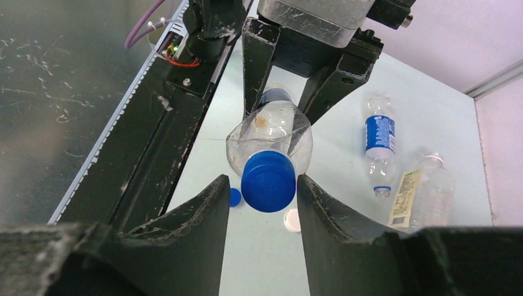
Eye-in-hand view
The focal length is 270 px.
Input: what depth is the blue cap near (269, 175) at
(in centimetres)
Output: I'd estimate 13.8 cm.
Input: gripper pushed 5 cm where it points... still short of the bottle near (269, 142)?
Output: nope
Input: How far laterally do the gripper fingers have to travel to be aligned with the blue cap near (269, 175)? (in centimetres)
Output: 0.4 cm right or so.
Input: How far must I translate sideways so my jaws align with the bottle near (269, 142)? (in centimetres)
Output: From here, 0.5 cm right.
